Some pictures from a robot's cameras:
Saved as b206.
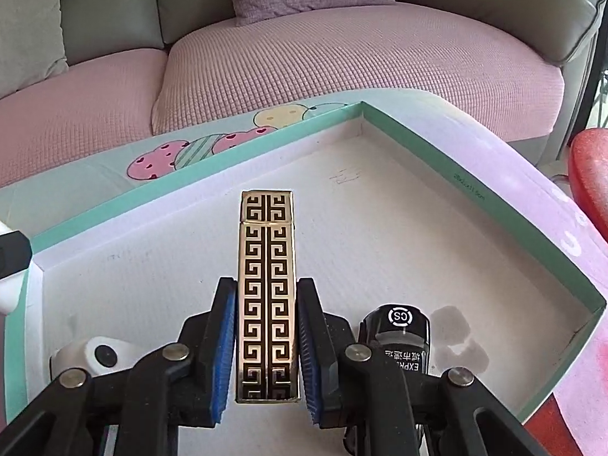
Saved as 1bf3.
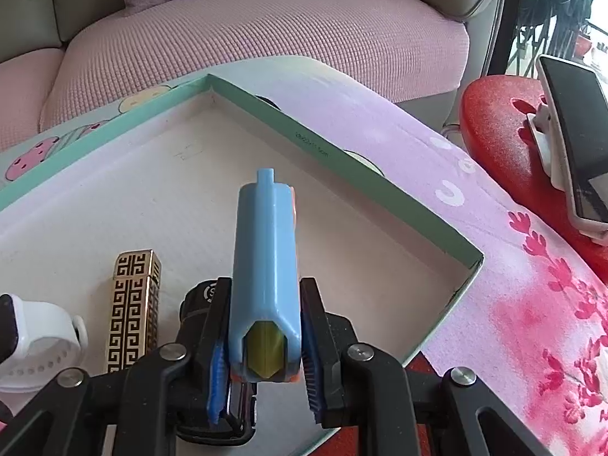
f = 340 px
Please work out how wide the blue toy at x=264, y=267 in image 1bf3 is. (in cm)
1.9 centimeters.
